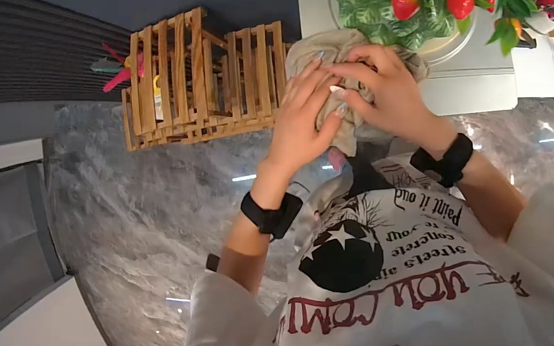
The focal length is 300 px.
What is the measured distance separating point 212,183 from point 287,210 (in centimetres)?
108.0

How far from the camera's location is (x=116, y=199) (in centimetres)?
167.5

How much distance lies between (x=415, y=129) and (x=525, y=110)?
4.273ft

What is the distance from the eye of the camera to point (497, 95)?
1.103 feet

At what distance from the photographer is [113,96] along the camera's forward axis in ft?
3.32

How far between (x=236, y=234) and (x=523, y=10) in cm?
41.8

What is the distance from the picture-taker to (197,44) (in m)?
0.58

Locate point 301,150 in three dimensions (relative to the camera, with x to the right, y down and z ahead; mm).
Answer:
(32, -29, 393)

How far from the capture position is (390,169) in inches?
17.52

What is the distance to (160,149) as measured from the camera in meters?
1.45

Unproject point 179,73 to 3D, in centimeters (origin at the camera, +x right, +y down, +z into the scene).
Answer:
(-22.2, -20.7, 60.4)

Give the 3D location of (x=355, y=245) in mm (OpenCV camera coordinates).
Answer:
(76, 72, 285)

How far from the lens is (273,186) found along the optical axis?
0.41m

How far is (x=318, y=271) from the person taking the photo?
0.26 m

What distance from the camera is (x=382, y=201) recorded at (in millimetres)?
332
